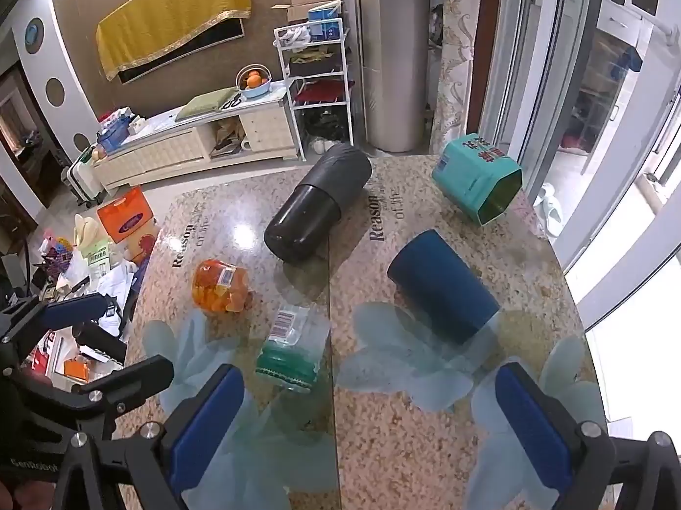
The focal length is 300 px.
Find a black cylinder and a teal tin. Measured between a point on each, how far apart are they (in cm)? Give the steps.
Black cylinder: at (331, 187), depth ≈ 37.0 cm
Teal tin: at (472, 171), depth ≈ 34.9 cm
Gap across the image ≈ 18.0 cm
Depth gap = 37.0 - 34.9 = 2.1 cm
Total distance = sqrt(gap across the image^2 + depth gap^2) = sqrt(18.0^2 + 2.1^2) = 18.1 cm
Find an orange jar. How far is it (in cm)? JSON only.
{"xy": [220, 286], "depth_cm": 31.5}
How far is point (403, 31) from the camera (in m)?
1.034
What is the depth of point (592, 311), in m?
0.660
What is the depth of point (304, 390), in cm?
30.7
